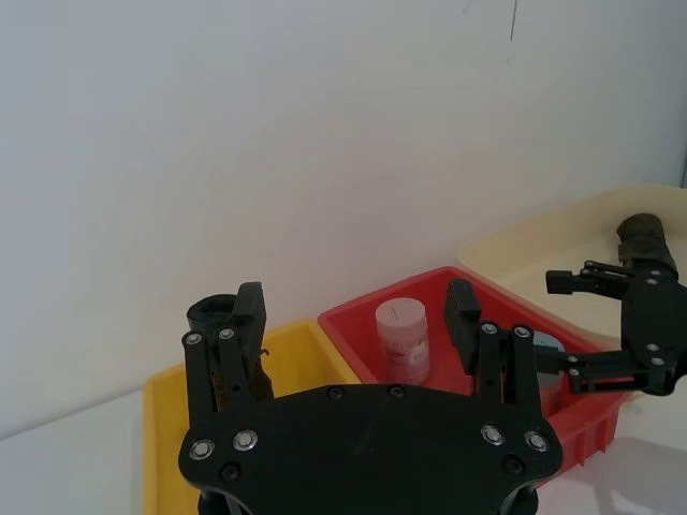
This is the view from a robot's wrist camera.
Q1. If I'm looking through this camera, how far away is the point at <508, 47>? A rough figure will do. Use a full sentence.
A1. The point at <508, 47> appears at a camera distance of 506 millimeters.

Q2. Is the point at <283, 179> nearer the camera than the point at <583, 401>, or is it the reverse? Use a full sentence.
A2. Between the point at <283, 179> and the point at <583, 401>, the one more in the foreground is the point at <583, 401>.

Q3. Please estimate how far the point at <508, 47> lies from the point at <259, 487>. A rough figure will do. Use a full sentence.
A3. In the real scene, the point at <508, 47> and the point at <259, 487> are separated by 558 millimeters, point to point.

